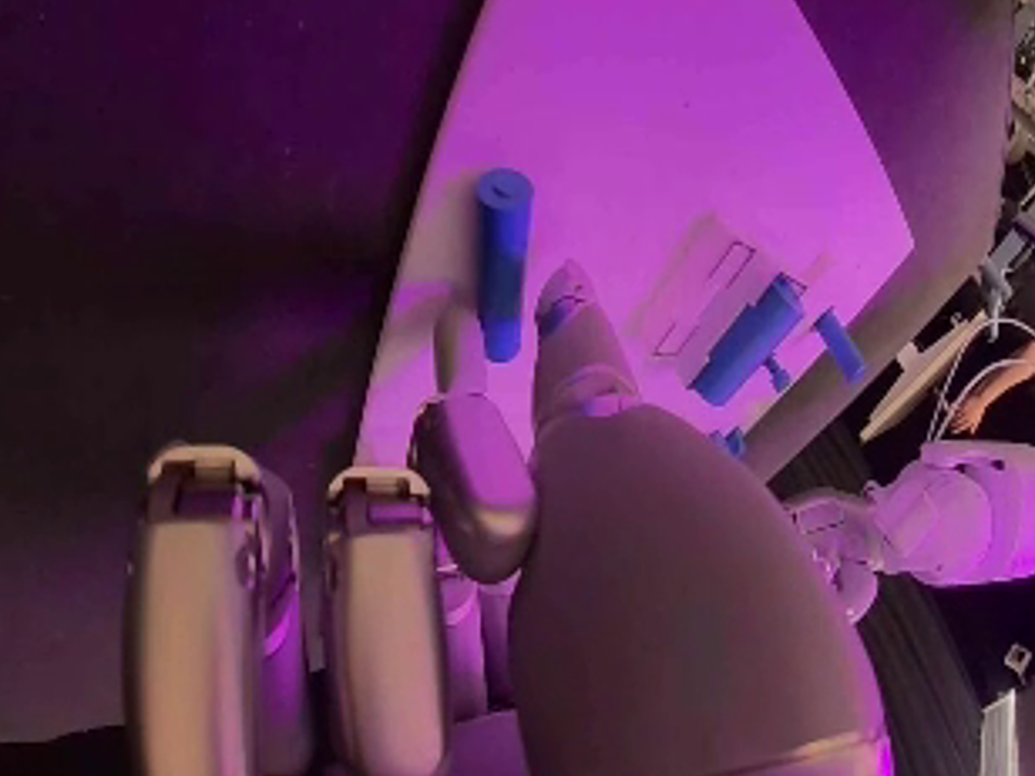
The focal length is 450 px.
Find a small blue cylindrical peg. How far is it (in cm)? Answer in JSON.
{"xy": [502, 256], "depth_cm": 11.4}
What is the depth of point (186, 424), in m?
0.120
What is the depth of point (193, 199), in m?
0.078
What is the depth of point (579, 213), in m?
0.134
